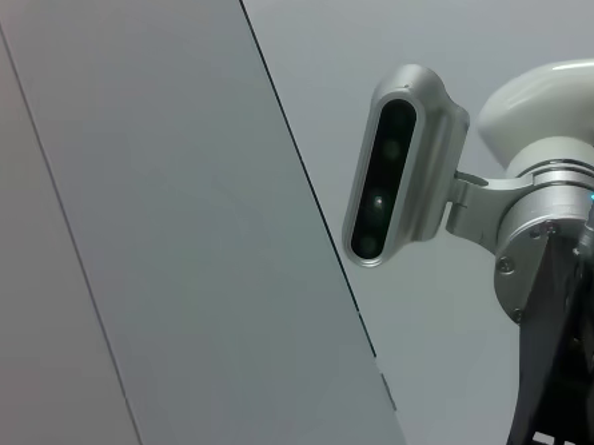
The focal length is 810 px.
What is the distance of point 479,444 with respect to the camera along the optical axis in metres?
0.868

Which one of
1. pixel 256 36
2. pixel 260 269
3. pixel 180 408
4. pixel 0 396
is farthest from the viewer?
pixel 256 36

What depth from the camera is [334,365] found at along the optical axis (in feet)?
2.737

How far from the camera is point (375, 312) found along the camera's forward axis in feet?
2.981

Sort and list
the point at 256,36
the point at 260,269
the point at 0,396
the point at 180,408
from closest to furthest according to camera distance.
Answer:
1. the point at 0,396
2. the point at 180,408
3. the point at 260,269
4. the point at 256,36

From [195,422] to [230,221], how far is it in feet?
0.694

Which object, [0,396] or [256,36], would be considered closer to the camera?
[0,396]

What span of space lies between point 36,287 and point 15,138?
0.113m

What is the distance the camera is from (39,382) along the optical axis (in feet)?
1.701

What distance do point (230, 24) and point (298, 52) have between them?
0.269ft

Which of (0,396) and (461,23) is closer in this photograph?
(0,396)

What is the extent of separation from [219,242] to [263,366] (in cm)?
12.0

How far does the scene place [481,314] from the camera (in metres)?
0.861

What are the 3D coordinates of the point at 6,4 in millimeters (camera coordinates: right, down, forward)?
(-222, -166, 625)

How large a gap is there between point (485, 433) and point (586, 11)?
441 mm

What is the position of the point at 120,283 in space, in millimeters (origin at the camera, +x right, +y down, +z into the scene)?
(-134, 47, 615)

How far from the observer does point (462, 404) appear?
0.874 meters

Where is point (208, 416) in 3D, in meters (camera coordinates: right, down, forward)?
(-0.070, 0.154, 0.645)

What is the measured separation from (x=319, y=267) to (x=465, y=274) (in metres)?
0.155

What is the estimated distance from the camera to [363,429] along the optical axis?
0.836 meters

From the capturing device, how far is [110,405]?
22.12 inches

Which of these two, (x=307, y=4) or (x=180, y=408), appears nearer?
(x=180, y=408)

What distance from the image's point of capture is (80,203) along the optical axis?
2.007 feet
